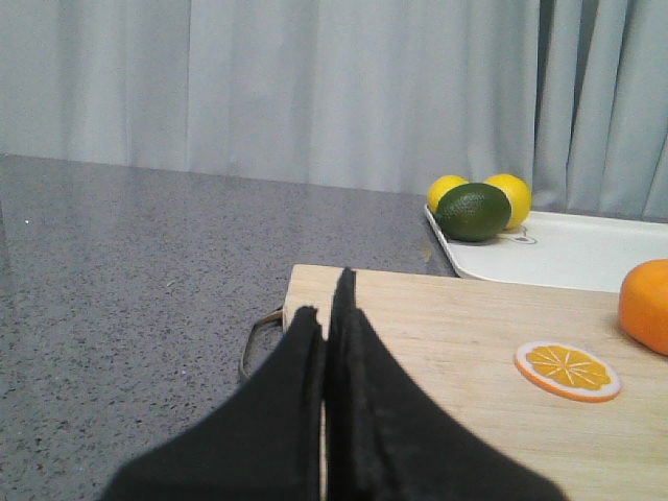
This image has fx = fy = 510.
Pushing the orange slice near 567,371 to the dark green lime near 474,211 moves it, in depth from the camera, farther
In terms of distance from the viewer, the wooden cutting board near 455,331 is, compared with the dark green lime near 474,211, closer.
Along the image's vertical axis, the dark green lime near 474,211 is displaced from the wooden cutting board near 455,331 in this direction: up.
